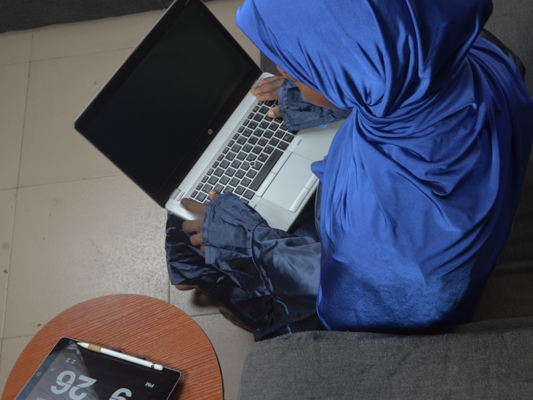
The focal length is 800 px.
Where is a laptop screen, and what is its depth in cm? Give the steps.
Pixel: (169, 98)
Endpoints: (122, 169), (218, 22)
Size in pixels = sqrt((218 - 122)^2 + (169 - 22)^2) = 176 px
Real size: about 32.9 cm
Depth = focal length * real size / size in pixels = 800 * 32.9 / 176 = 149.5 cm
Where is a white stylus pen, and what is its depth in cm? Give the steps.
Pixel: (120, 356)
Endpoints: (78, 343), (162, 368)
Size in pixels = sqrt((162 - 78)^2 + (368 - 343)^2) = 88 px
Real size: about 15.9 cm
Depth = focal length * real size / size in pixels = 800 * 15.9 / 88 = 144.5 cm
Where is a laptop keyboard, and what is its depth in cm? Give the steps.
Pixel: (247, 156)
Endpoints: (206, 201), (280, 118)
Size in pixels = sqrt((280 - 206)^2 + (201 - 118)^2) = 111 px
Real size: about 22.2 cm
Depth = focal length * real size / size in pixels = 800 * 22.2 / 111 = 160.0 cm
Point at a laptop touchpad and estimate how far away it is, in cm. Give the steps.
Pixel: (290, 183)
Endpoints: (276, 204), (305, 158)
Size in pixels = sqrt((305 - 276)^2 + (204 - 158)^2) = 54 px
Real size: about 10.6 cm
Depth = focal length * real size / size in pixels = 800 * 10.6 / 54 = 157.0 cm
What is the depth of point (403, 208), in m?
1.190
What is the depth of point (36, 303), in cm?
195.6
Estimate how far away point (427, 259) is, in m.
1.199
